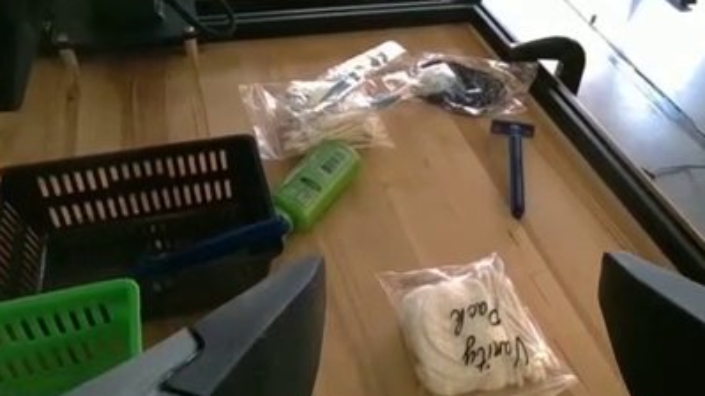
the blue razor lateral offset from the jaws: 7 cm to the right
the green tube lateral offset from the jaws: 9 cm to the left
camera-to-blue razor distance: 47 cm
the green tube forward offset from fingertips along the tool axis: 29 cm
